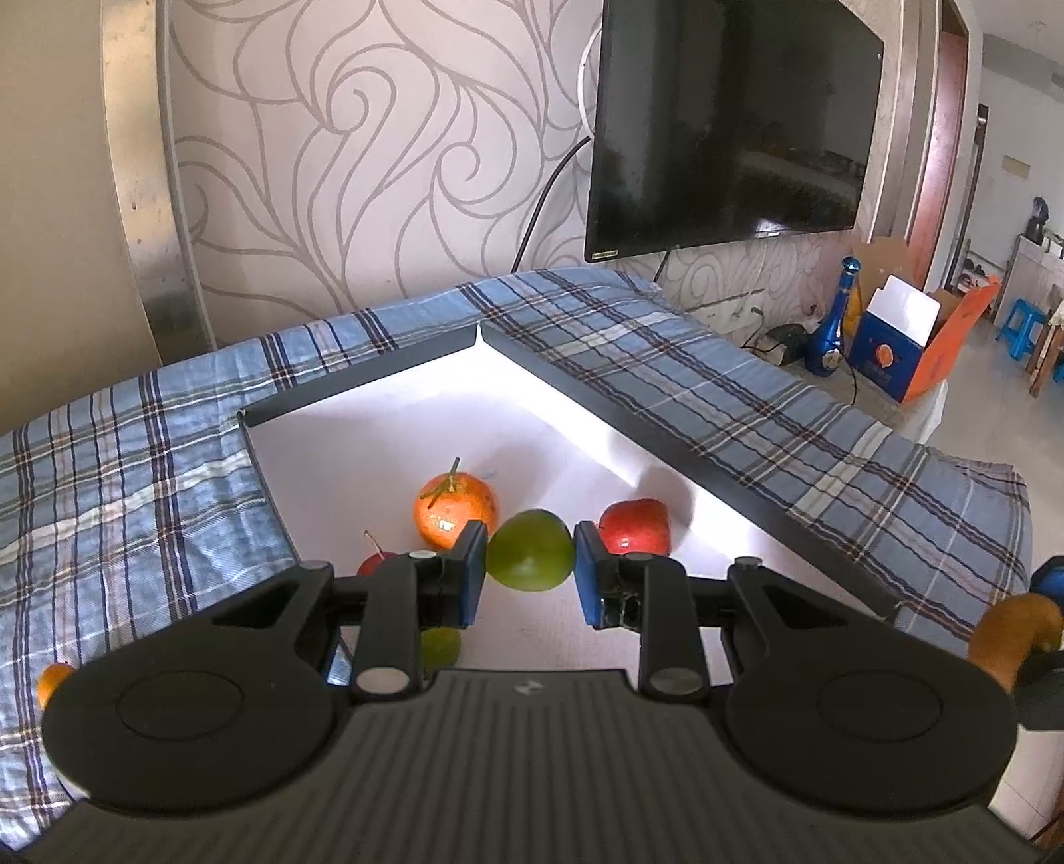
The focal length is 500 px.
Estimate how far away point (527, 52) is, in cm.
47.5
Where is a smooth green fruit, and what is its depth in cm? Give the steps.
Position in the image: (529, 549)
Edges: (530, 510), (530, 591)
Size in pixels = 591 - 510 = 81 px
True size ≈ 2.5 cm
Depth = focal length · true size / size in pixels = 500 · 2.5 / 81 = 15.4 cm
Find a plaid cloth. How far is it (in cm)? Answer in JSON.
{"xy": [132, 478], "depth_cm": 24.7}
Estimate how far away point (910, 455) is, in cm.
28.4
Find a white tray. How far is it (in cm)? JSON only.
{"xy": [371, 459], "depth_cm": 27.1}
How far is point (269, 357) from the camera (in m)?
0.344
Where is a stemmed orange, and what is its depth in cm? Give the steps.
Position in the image: (455, 506)
Edges: (420, 536), (488, 485)
Size in pixels = √((488 - 420)² + (536 - 485)²) = 85 px
True size ≈ 3.8 cm
Depth = focal length · true size / size in pixels = 500 · 3.8 / 85 = 22.4 cm
